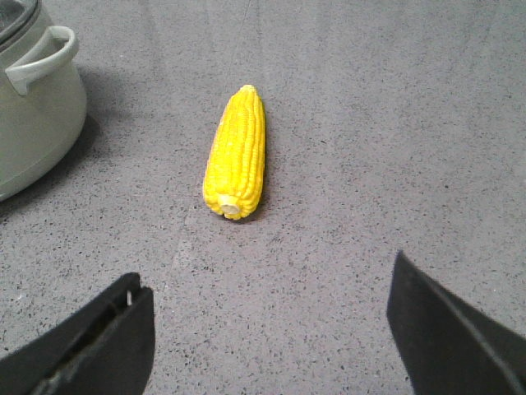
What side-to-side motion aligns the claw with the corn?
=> left by 0.025 m
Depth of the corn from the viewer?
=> 0.354 m
